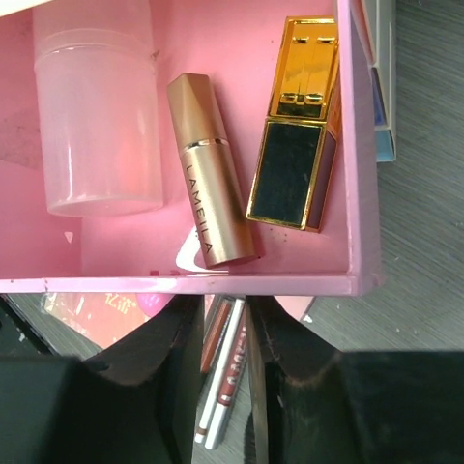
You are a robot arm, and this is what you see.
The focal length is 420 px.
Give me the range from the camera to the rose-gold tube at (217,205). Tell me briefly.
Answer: Roughly 0.152 metres from the viewpoint.
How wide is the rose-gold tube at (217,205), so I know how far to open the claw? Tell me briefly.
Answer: Around 0.018 metres, I'd say.
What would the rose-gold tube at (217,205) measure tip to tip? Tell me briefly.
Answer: close to 0.075 metres
